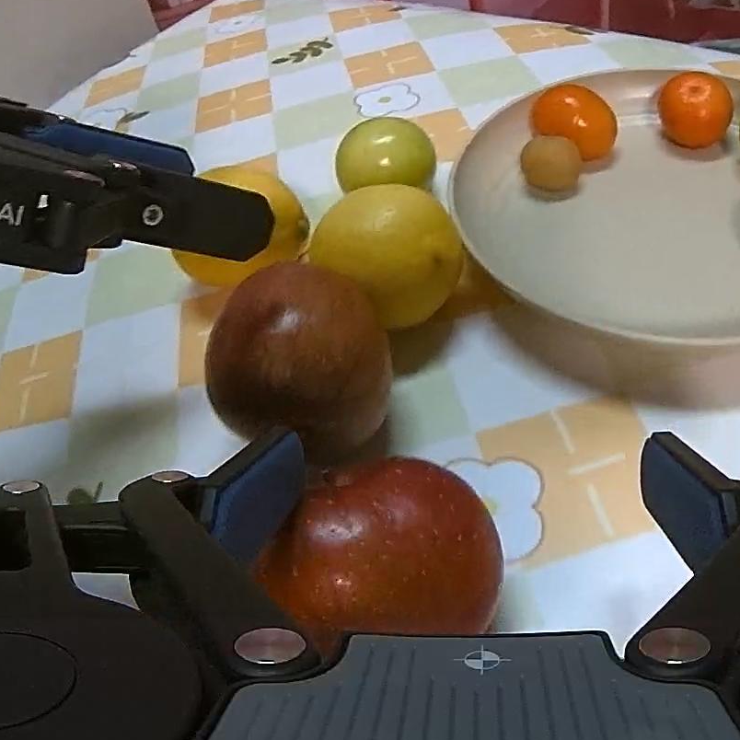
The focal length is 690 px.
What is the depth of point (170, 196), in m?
0.159
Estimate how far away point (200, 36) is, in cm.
56.4
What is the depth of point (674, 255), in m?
0.284
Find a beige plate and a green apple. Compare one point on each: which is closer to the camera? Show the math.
Beige plate: at (634, 302), depth ≈ 26.7 cm
Green apple: at (385, 153), depth ≈ 31.1 cm
Compare the depths: 26.7 < 31.1
Answer: beige plate
